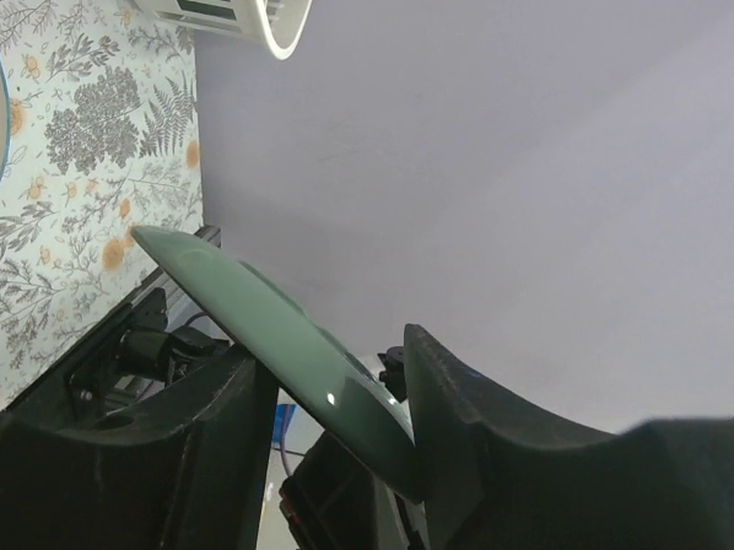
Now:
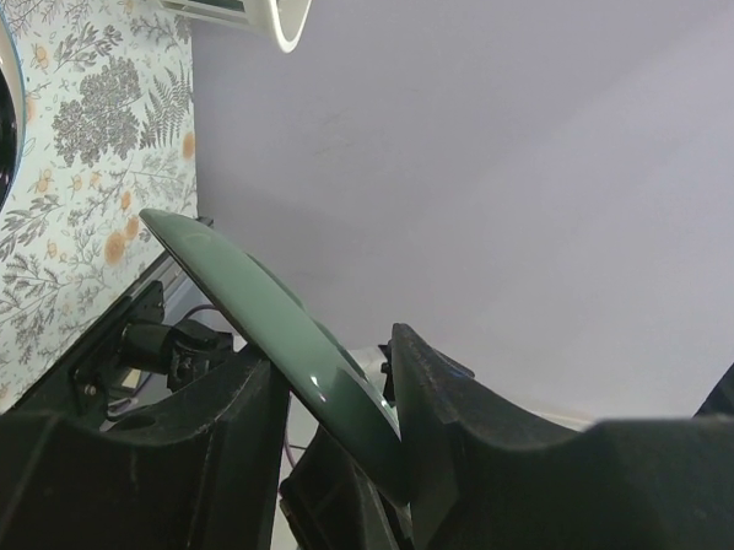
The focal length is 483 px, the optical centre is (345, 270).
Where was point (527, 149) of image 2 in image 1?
[534, 154]
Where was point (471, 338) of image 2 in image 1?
[481, 349]
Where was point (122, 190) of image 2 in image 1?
[120, 198]
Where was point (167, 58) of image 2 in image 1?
[168, 68]
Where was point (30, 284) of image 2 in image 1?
[21, 289]
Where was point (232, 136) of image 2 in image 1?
[237, 145]
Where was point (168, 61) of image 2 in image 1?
[170, 71]
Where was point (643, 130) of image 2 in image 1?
[656, 134]
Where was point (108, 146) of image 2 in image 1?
[105, 154]
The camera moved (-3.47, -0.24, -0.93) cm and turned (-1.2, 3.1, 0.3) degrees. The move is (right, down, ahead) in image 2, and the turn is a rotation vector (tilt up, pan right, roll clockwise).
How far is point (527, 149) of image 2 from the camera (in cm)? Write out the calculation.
Match in image 1: (534, 154)
Lens distortion: small
With the camera's turn undone = (534, 154) rotated by (1.2, -3.1, -0.3) degrees = (505, 145)
Disparity in x = 505 - 527 = -22 px
Pixels from centre = 505 - 345 = 160 px
Depth = (focal length * move right - pixels from centre * move ahead) / disparity = (483 * (-3.47) - 160 * (-0.93)) / (-22) = (-1676.01 - (-148.8)) / (-22) = -1527.21 / (-22) = 69.4 cm
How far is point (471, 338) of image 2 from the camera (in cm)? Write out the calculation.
Match in image 1: (481, 349)
Lens distortion: small
With the camera's turn undone = (481, 349) rotated by (1.2, -3.1, -0.3) degrees = (453, 337)
Disparity in x = 453 - 471 = -18 px
Pixels from centre = 453 - 345 = 108 px
Depth = (focal length * move right - pixels from centre * move ahead) / disparity = (483 * (-3.47) - 108 * (-0.93)) / (-18) = (-1676.01 - (-100.44)) / (-18) = -1575.57 / (-18) = 87.5 cm
